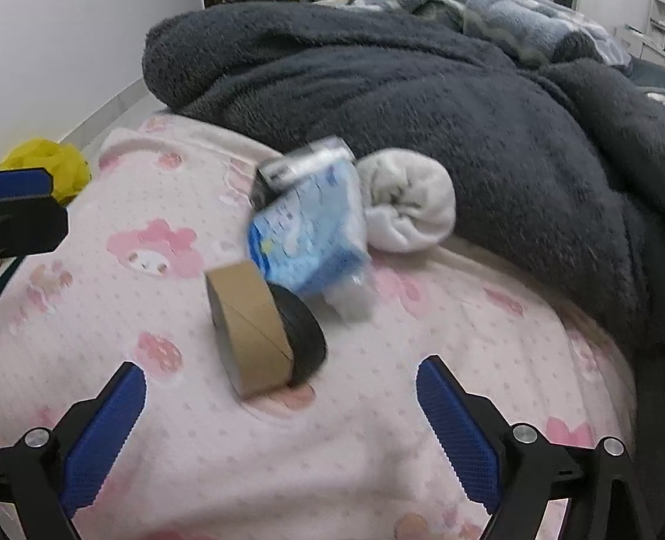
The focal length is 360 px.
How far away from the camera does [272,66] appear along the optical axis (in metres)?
0.269

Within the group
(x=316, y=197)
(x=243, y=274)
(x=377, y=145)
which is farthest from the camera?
(x=377, y=145)

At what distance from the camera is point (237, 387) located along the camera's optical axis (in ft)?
0.472

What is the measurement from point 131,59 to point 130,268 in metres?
1.692

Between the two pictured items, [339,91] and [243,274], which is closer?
[243,274]

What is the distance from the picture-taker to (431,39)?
351 mm

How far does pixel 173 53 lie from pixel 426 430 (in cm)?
37.0

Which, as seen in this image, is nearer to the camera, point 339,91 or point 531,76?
point 339,91

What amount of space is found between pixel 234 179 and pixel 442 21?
466 mm

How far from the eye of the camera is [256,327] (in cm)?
13.4

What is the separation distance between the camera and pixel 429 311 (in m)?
0.194

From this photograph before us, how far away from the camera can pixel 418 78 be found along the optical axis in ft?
0.800

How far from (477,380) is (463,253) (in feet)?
0.293

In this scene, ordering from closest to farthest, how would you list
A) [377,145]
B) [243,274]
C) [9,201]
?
1. [9,201]
2. [243,274]
3. [377,145]

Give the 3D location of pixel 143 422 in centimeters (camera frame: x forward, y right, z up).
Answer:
(13.6, -8.4, -7.1)

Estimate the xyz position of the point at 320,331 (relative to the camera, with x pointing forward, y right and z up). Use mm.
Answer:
(154, -5, -27)

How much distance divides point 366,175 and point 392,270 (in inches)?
2.31

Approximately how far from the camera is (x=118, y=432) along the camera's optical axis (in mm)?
80

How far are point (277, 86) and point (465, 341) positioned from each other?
0.770 ft

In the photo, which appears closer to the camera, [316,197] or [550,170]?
[316,197]

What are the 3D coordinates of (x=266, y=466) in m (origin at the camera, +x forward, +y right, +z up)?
(0.124, -0.024, -0.077)

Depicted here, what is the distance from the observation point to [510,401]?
161mm

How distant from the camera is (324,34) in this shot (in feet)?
0.915
